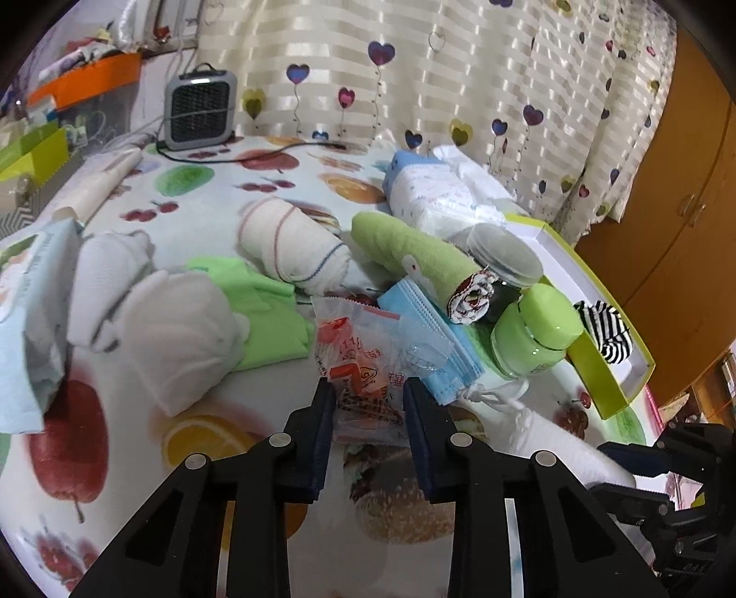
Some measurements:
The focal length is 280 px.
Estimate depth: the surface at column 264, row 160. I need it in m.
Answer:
About 0.342 m
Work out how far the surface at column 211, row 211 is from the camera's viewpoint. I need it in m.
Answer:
About 0.237 m
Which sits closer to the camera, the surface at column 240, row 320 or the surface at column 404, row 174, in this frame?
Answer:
The surface at column 240, row 320
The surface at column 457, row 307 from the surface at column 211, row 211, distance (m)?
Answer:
About 0.240 m
